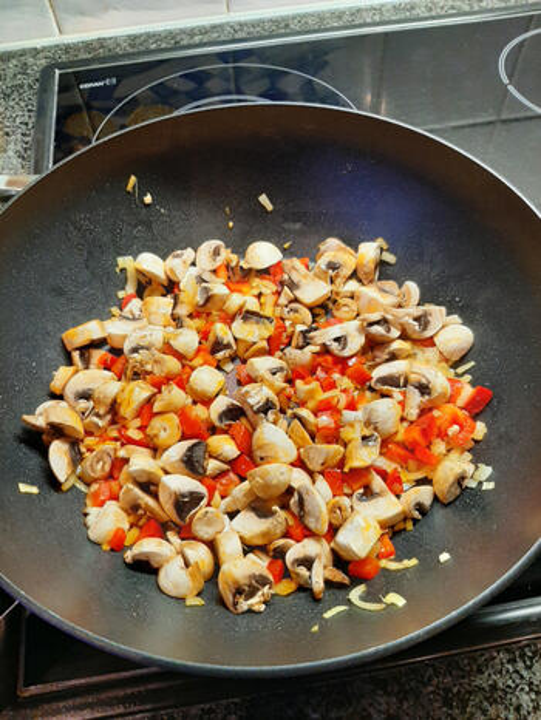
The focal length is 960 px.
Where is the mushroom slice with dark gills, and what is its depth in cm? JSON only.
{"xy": [309, 564], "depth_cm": 53.5}
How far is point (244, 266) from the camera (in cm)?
66.6
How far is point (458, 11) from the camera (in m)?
0.817
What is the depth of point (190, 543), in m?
0.544
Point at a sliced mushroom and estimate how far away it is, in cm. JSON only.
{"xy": [260, 523], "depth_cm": 55.1}
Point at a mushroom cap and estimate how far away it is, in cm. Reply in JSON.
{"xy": [244, 584], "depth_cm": 52.1}
